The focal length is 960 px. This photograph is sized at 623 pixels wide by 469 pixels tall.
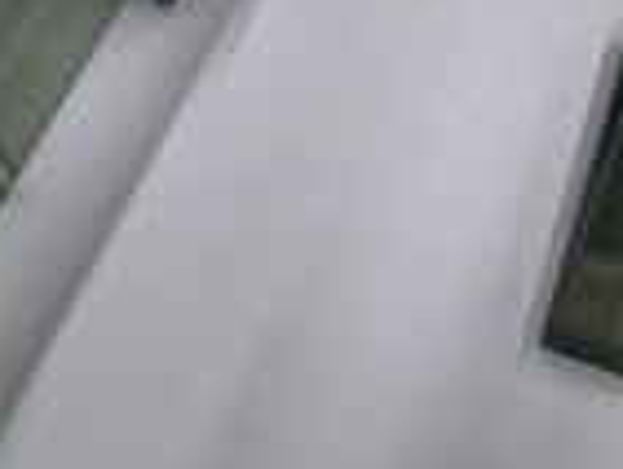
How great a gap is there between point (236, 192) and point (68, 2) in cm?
4.4

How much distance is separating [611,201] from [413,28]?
0.049 m

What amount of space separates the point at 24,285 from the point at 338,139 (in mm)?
61

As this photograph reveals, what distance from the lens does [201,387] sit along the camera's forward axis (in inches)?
6.08

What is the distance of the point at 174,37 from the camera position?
18.2cm

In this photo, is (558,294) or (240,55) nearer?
(558,294)

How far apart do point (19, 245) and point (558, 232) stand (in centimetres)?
9.1

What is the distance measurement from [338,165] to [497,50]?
0.121 feet

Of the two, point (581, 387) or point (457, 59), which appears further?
point (457, 59)

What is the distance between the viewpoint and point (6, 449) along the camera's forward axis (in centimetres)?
15.1

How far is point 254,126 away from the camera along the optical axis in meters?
0.174

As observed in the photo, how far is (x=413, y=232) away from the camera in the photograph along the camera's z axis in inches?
6.48

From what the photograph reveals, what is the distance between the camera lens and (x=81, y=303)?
6.32 inches

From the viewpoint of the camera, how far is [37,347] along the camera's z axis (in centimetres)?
15.7

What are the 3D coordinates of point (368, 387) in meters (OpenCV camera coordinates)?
(0.008, 0.024, 0.154)

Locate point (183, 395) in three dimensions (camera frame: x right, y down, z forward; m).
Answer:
(-0.021, 0.026, 0.154)

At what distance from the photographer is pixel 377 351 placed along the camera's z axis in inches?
6.16

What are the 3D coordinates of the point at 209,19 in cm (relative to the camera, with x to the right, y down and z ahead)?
(-2.0, -4.1, 18.3)

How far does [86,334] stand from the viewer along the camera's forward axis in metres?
0.158
